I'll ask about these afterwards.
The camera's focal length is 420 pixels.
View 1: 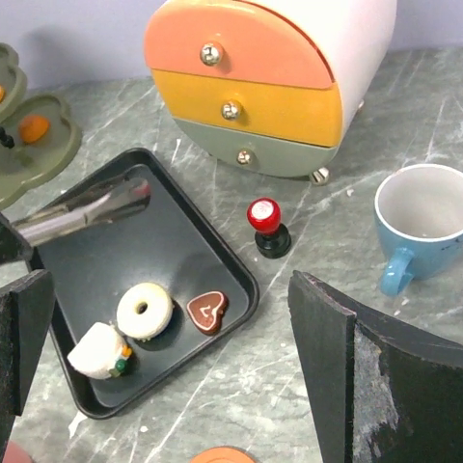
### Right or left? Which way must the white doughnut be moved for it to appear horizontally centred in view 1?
right

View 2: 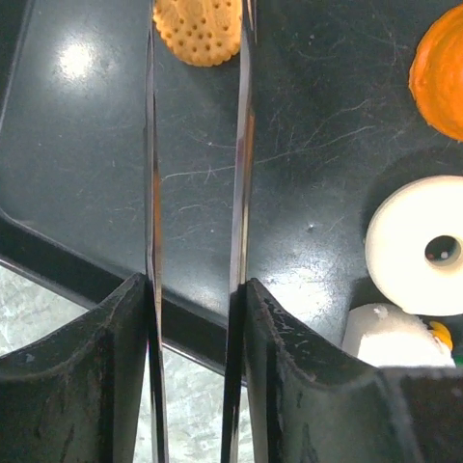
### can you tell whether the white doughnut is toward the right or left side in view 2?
right

